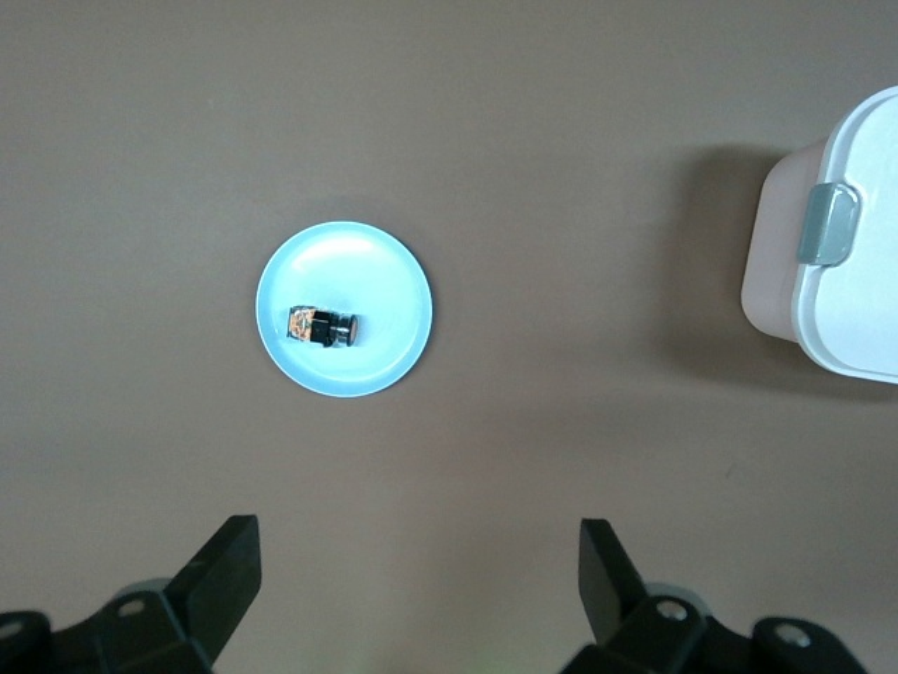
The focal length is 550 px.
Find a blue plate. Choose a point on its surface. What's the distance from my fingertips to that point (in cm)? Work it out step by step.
Where the fingertips would meet: pixel (419, 548), depth ≈ 16.4 cm
Blue plate: pixel (347, 267), depth ≈ 58.5 cm
Forward = object depth − fingertip depth = 58.5 − 16.4 = 42.1 cm
Right of the fingertips ≈ -10.4 cm
Down from the fingertips ≈ -14.3 cm
Total distance = √(forward² + right² + down²) = √(42.1² + (-10.4)² + (-14.3)²) = 45.7 cm
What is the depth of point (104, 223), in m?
0.578
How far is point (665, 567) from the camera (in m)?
0.641
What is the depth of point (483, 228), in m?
0.586
